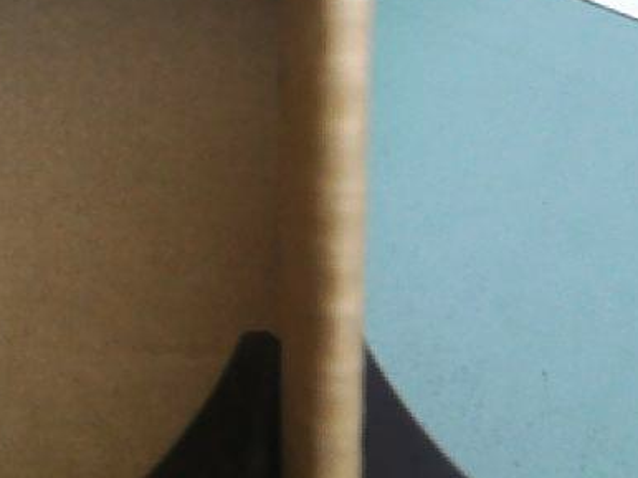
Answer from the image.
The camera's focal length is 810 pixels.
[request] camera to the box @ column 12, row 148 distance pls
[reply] approx. 16.0cm
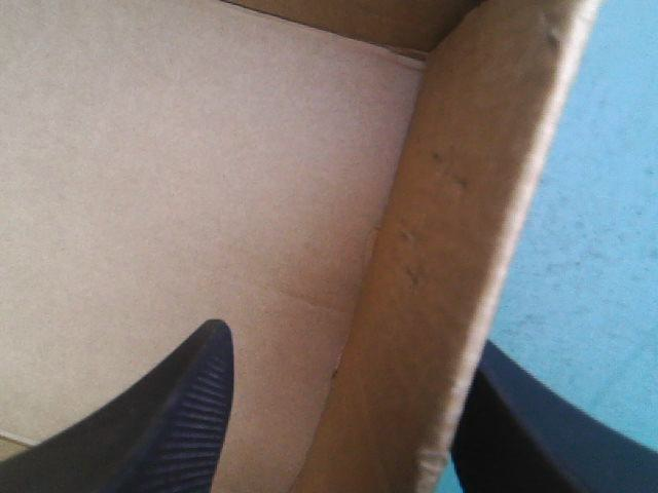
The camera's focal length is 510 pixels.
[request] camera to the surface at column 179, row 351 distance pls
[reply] approx. 10.1cm
